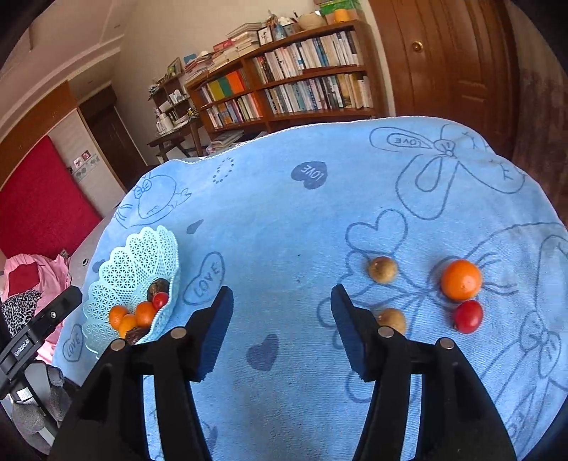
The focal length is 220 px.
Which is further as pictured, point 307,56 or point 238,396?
point 307,56

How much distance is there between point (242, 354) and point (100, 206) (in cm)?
380.9

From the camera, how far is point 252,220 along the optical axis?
0.316 metres

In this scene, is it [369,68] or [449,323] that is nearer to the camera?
[449,323]

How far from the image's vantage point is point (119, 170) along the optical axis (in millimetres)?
4044

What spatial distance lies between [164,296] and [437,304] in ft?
0.964

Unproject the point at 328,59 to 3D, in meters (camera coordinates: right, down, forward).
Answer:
(0.261, -0.980, 0.914)

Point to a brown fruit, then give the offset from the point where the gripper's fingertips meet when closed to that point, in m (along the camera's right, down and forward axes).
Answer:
(392, 319), offset (0.085, 0.030, 0.016)

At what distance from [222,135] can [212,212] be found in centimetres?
187.4

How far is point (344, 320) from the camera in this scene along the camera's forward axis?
0.089 metres

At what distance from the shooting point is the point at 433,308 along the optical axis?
15.4cm

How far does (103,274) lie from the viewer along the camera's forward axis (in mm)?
278

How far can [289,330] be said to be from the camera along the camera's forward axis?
19.1 cm

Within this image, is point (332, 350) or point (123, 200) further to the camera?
point (123, 200)

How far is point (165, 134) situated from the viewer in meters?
2.149

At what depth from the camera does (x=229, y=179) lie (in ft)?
1.420

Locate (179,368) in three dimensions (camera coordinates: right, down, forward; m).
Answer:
(-0.033, 0.044, 0.055)

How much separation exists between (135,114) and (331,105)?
164.76 inches
